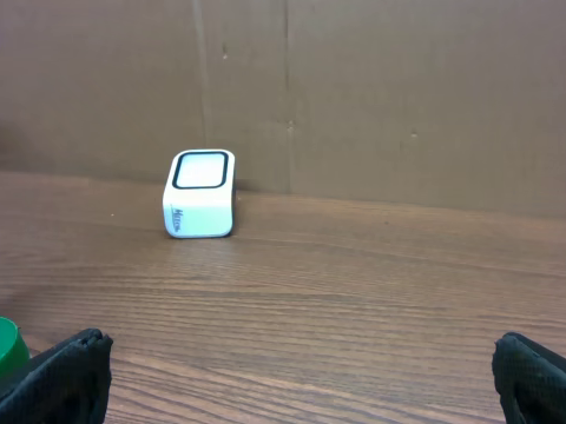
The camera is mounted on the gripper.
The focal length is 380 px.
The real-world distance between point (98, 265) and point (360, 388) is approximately 341 mm.
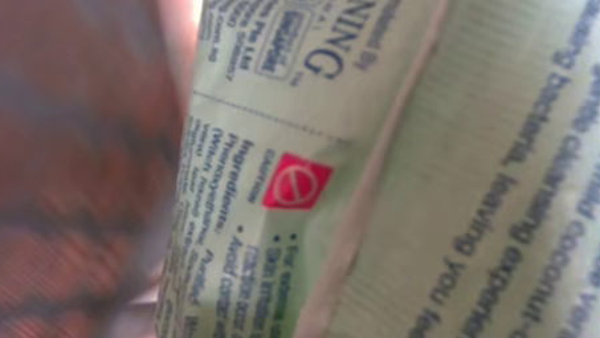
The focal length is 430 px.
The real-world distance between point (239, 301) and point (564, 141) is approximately 55 mm.
